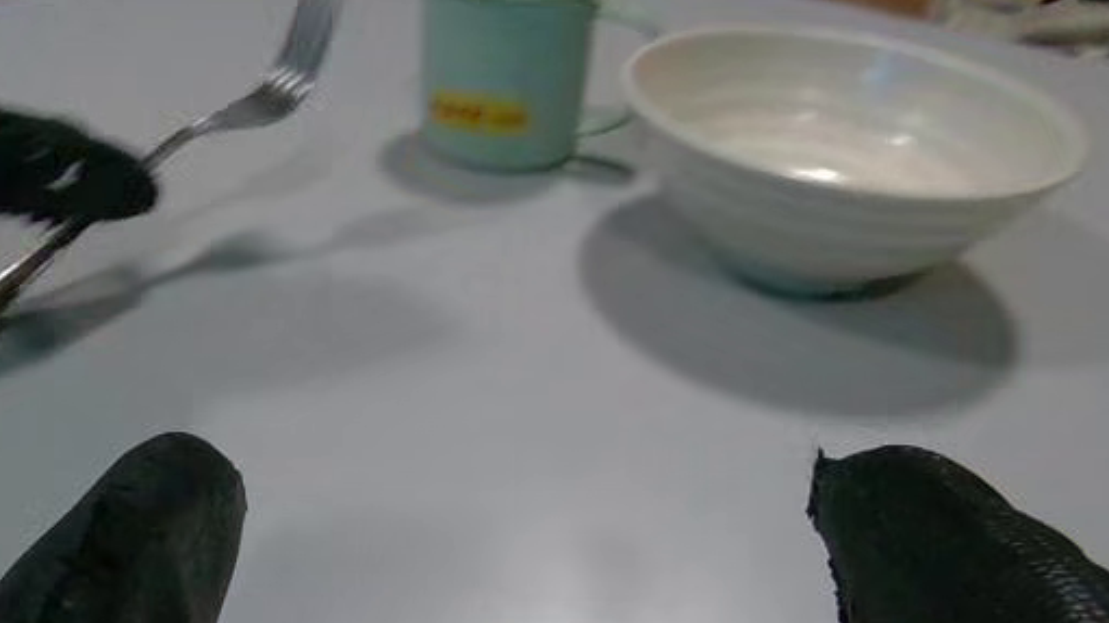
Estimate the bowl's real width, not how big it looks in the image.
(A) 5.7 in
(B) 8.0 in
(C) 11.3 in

A

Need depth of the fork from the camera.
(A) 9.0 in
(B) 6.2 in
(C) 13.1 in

C

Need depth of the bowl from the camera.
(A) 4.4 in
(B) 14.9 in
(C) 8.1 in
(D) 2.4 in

B

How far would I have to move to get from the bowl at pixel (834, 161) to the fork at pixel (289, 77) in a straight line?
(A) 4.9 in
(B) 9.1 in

B

